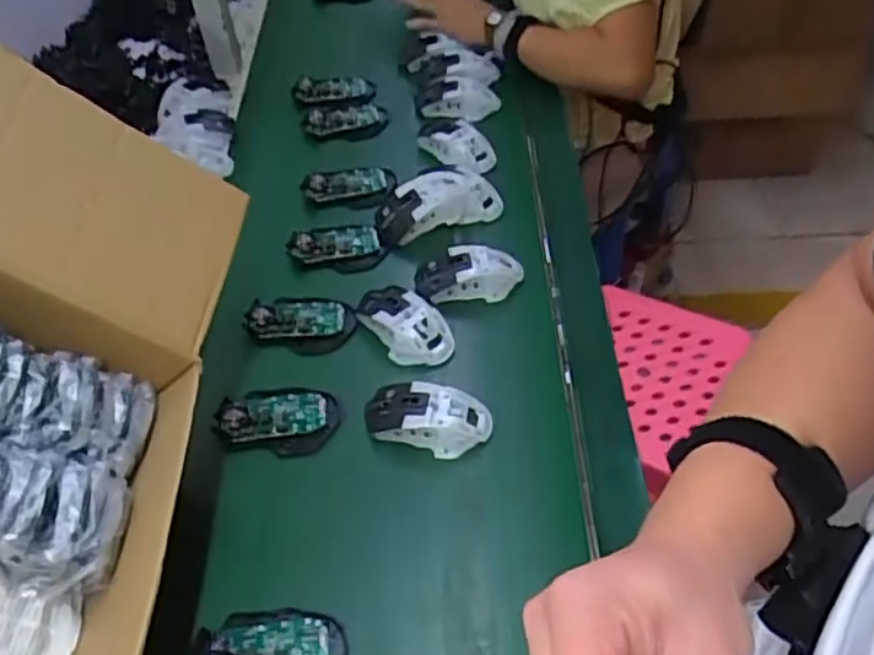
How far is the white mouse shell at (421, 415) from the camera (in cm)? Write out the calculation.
Edge pixels: (369, 399), (490, 438)
Real span ≈ 11.7 cm
Apparent span = √((490 − 369)² + (438 − 399)²) = 127 px
Focal length ≈ 760 px
Depth = focal length × real span ÷ apparent span = 760 × 11.7 ÷ 127 = 70.0 cm
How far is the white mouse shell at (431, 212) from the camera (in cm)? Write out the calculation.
Edge pixels: (375, 225), (498, 192)
Real span ≈ 14.9 cm
Apparent span = √((498 − 375)² + (225 − 192)²) = 127 px
Depth = focal length × real span ÷ apparent span = 760 × 14.9 ÷ 127 = 89.2 cm
